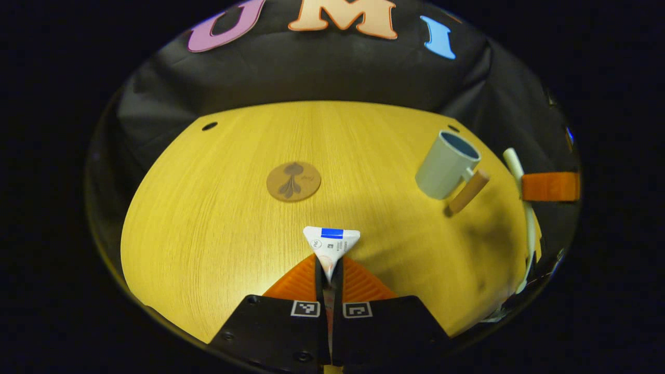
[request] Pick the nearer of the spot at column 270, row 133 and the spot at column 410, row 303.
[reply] spot at column 410, row 303
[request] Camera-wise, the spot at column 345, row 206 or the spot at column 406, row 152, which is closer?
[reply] spot at column 345, row 206
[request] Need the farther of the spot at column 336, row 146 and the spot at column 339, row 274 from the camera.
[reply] spot at column 336, row 146
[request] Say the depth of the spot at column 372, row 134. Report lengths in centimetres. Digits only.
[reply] 36
